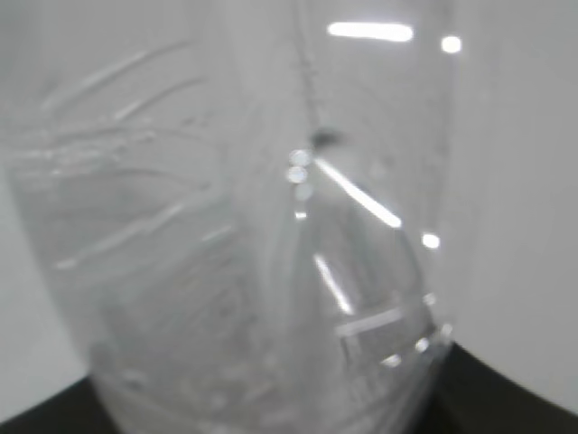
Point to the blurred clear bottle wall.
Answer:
(245, 234)

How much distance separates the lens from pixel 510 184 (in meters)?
0.328

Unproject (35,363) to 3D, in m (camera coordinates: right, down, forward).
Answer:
(-0.187, 0.119, 0.327)

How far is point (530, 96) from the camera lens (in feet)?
1.108

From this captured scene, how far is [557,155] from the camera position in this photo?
32.7cm

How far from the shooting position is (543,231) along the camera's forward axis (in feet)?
1.051

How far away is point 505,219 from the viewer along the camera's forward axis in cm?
32.4

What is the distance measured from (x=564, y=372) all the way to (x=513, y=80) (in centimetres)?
21.0

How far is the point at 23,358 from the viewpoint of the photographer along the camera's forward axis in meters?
0.317

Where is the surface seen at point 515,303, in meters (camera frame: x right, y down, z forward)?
(0.158, 0.072, 0.314)

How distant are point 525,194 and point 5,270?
1.223 feet

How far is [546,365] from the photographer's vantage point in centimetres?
29.4

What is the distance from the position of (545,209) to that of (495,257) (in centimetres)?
5.1

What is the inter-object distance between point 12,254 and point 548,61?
0.419m

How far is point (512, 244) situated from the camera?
0.322 metres
